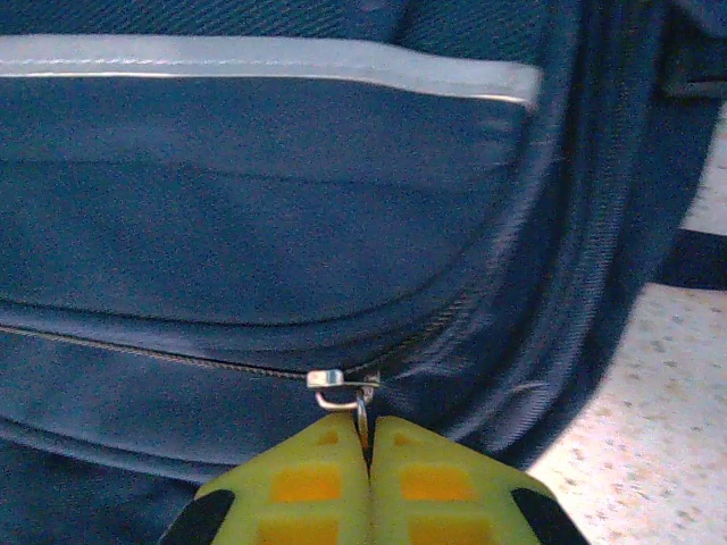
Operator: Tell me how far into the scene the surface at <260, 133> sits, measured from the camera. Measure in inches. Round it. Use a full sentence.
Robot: The distance from the camera to the surface at <260, 133> is 4 in.
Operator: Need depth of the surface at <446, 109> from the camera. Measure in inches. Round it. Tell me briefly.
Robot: The depth of the surface at <446, 109> is 4 in.
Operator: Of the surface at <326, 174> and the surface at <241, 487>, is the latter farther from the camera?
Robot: no
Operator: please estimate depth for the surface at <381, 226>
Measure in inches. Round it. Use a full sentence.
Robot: The photo places the surface at <381, 226> at a depth of 4 in.
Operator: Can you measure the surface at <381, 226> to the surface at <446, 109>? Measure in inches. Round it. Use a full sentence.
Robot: The direct distance between the surface at <381, 226> and the surface at <446, 109> works out to 1 in.
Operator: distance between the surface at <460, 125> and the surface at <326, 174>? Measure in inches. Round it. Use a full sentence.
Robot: The 3D distance between the surface at <460, 125> and the surface at <326, 174> comes to 1 in.
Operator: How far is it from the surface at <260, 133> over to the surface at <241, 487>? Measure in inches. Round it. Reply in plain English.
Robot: Straight-line distance, the surface at <260, 133> to the surface at <241, 487>: 3 in.
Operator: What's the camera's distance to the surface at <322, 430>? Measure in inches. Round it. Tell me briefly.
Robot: The surface at <322, 430> sits 3 in from the camera.
